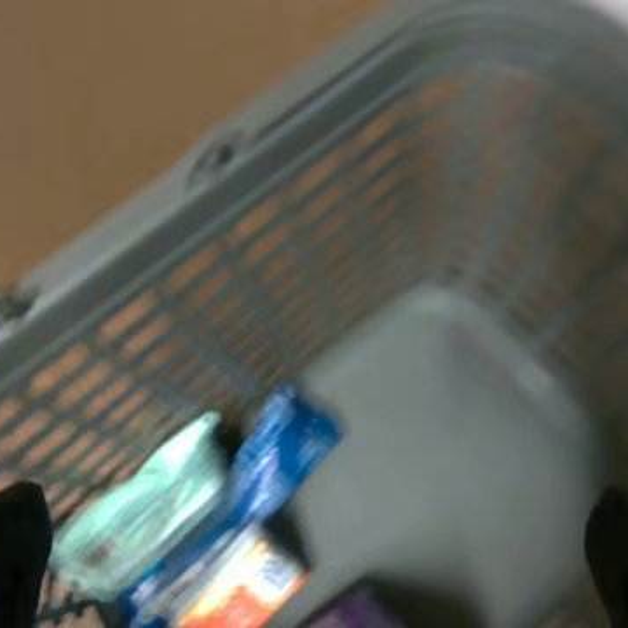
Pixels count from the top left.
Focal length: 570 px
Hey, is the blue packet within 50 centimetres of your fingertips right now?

Yes

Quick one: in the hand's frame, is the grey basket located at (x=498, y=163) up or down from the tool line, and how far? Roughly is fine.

1 centimetre up

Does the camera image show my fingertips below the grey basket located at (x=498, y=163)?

Yes

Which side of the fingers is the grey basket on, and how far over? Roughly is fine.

10 centimetres right

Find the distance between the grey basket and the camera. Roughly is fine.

31 centimetres

